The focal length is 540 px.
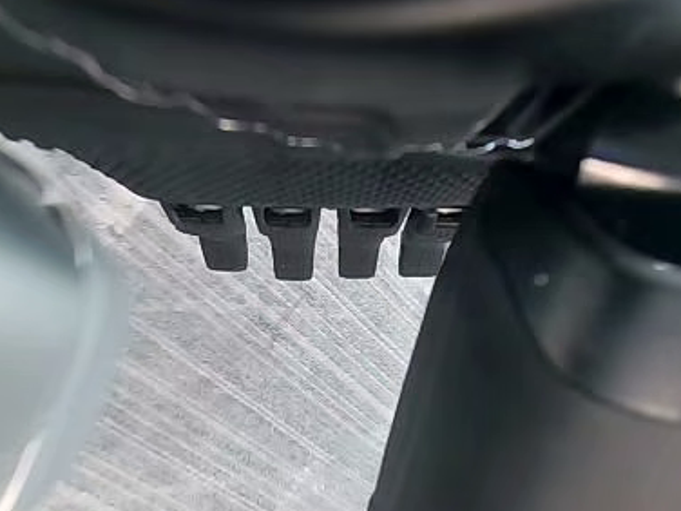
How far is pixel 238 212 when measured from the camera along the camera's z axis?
0.120 metres

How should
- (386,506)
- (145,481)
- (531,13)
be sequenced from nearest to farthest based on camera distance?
1. (531,13)
2. (386,506)
3. (145,481)

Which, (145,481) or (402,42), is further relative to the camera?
(145,481)

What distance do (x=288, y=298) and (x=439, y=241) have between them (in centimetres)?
67.2

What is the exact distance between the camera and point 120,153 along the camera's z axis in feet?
0.218

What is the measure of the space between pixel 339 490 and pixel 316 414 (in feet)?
0.496

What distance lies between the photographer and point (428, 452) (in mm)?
62

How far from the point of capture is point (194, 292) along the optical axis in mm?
708

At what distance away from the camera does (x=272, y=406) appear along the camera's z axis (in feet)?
2.557

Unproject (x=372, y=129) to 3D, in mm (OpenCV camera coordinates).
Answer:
(3, -12, 55)

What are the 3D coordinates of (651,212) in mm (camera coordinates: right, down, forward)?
(27, -4, 49)

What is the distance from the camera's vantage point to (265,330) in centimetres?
76.9

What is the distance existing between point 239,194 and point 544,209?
0.044 m

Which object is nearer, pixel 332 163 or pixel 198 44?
pixel 198 44

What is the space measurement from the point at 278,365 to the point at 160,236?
25.0cm

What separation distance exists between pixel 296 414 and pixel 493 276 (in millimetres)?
791

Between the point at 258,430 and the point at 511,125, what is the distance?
775mm

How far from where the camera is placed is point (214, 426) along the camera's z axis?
2.389 feet

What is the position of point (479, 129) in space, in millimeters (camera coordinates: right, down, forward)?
(13, -12, 55)

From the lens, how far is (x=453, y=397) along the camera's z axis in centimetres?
5.9

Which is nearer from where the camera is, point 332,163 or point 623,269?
point 623,269

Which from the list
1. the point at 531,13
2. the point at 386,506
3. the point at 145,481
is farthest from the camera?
the point at 145,481

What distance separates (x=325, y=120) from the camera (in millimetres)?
54
